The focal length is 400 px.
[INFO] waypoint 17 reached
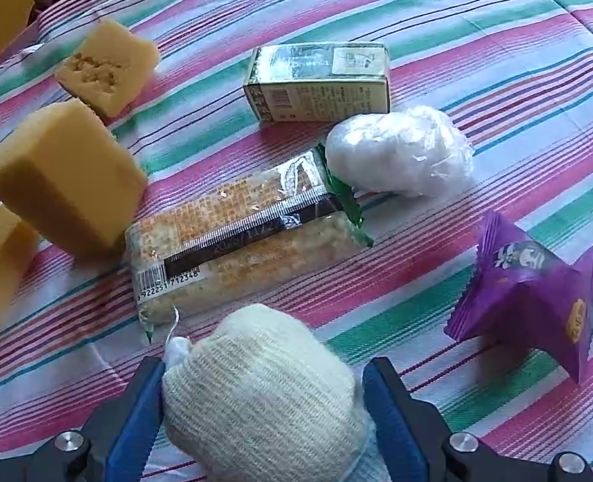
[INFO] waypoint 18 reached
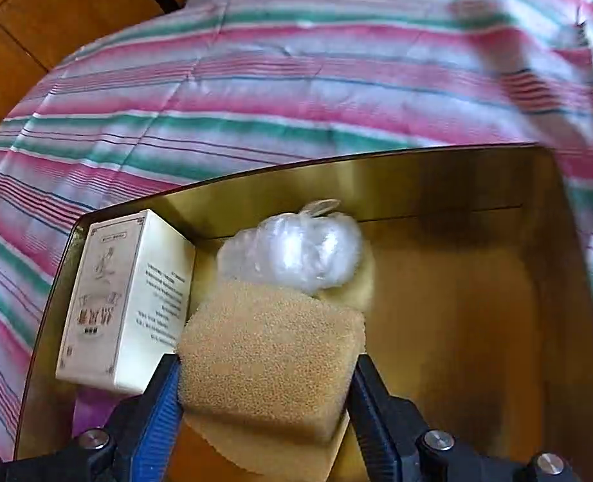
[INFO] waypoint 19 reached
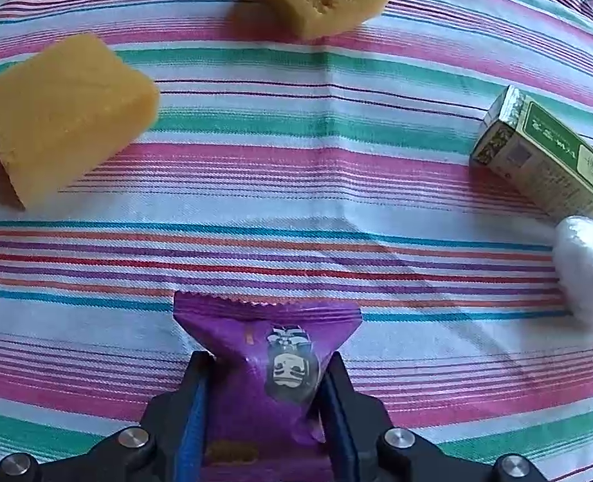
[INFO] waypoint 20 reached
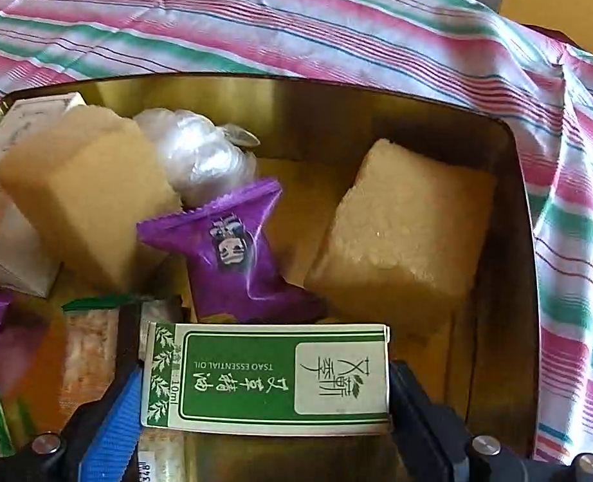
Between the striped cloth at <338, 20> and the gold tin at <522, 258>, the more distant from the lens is the striped cloth.
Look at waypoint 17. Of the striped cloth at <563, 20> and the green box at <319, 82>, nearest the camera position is the green box.
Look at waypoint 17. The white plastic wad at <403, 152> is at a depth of 14.0 cm.
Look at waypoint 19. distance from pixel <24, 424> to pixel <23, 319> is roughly 4.0 cm
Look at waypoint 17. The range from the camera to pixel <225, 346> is 11.2 cm.
